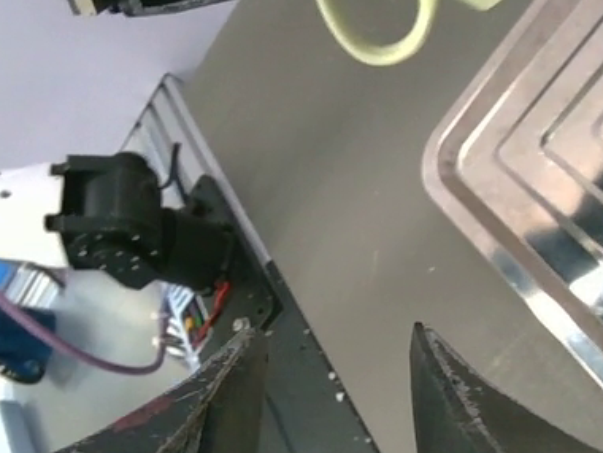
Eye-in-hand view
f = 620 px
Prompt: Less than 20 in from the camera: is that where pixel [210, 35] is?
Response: no

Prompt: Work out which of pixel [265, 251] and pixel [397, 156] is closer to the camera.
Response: pixel [397, 156]

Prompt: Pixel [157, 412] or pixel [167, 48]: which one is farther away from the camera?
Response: pixel [167, 48]

